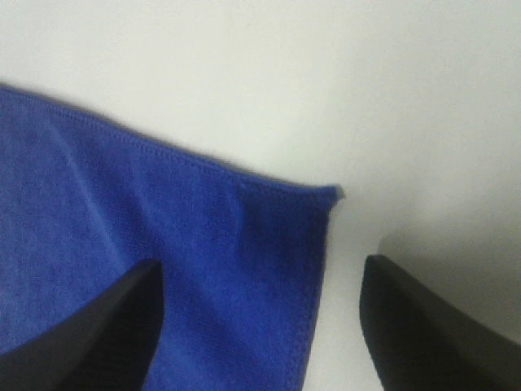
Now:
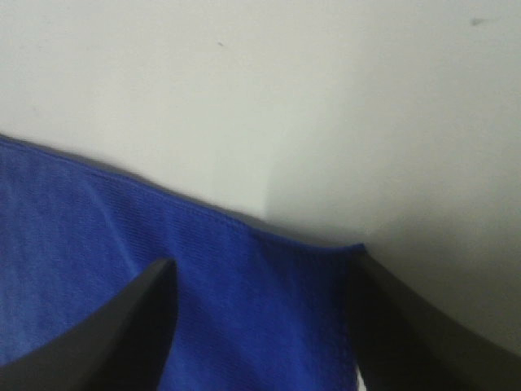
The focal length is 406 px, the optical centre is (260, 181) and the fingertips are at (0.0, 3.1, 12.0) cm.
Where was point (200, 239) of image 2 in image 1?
[169, 180]
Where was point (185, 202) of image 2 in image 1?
[153, 144]
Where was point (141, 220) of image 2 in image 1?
[105, 162]
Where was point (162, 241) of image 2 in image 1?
[128, 183]
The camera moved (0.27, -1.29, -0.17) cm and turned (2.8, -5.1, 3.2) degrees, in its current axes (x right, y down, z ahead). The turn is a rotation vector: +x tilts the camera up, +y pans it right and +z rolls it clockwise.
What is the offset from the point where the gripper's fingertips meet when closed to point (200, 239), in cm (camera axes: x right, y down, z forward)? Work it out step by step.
In image 1: (169, 180)
Lens distortion: small
With the camera's turn undone = (169, 180) rotated by (-2.8, 5.1, -3.2) degrees = (207, 204)
Shift in y = 204 - 239 = -35 px
Pixels from centre = 204 - 181 = 23 px
Depth = (focal length · move down - pixels from centre · move ahead) / shift = (406 · (-1.29) - 23 · (-0.17)) / (-35) = (-523.74 - (-3.91)) / (-35) = -519.83 / (-35) = 14.9 cm
Right of the camera = (x - centre x) · depth / focal length = (200 - 260) · 14.9 / 406 = -2.2 cm
Down from the camera = (y - centre y) · depth / focal length = (239 - 181) · 14.9 / 406 = 2.1 cm
Offset = (right, down, depth) - fingertips = (-2.2, 2.1, 14.9) - (0.0, 3.1, 12.0) = (-2.2, -1.0, 2.9) cm
Is that point where the fingertips would close? no
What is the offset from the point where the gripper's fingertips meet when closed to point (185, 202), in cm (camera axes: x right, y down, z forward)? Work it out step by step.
In image 1: (153, 144)
Lens distortion: small
With the camera's turn undone = (153, 144) rotated by (-2.8, 5.1, -3.2) degrees = (190, 169)
Shift in y = 169 - 202 = -33 px
Pixels from centre = 169 - 181 = -12 px
Depth = (focal length · move down - pixels from centre · move ahead) / shift = (406 · (-1.29) - (-12) · (-0.17)) / (-33) = (-523.74 - 2.04) / (-33) = -525.78 / (-33) = 15.9 cm
Right of the camera = (x - centre x) · depth / focal length = (185 - 260) · 15.9 / 406 = -2.9 cm
Down from the camera = (y - centre y) · depth / focal length = (202 - 181) · 15.9 / 406 = 0.8 cm
Offset = (right, down, depth) - fingertips = (-2.9, 0.8, 15.9) - (0.0, 3.1, 12.0) = (-2.9, -2.3, 3.9) cm
Is that point where the fingertips would close? no
